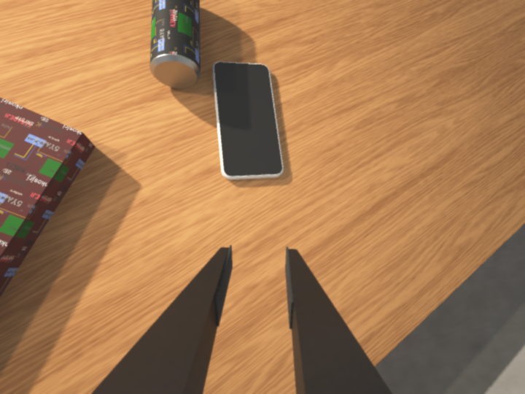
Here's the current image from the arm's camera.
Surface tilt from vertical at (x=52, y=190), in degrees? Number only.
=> 0
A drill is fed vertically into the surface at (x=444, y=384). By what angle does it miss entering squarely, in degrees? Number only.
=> 90
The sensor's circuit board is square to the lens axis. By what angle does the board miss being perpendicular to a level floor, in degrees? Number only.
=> 71
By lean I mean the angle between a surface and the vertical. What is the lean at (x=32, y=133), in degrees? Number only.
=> 90
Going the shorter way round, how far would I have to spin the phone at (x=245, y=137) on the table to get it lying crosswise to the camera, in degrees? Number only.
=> 83
